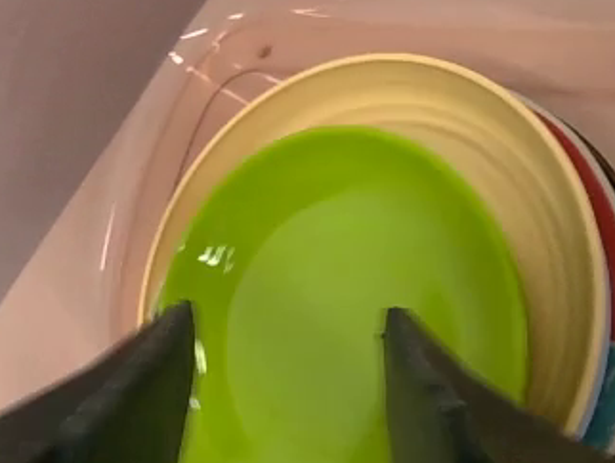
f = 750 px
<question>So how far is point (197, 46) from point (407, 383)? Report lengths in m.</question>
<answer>0.381 m</answer>
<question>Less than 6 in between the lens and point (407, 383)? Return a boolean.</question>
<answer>true</answer>
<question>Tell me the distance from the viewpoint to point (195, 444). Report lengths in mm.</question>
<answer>288 mm</answer>
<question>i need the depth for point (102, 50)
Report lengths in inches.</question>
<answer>17.6 in</answer>
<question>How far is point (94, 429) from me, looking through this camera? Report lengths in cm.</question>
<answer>8.6 cm</answer>
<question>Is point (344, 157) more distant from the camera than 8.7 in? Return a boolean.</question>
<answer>true</answer>
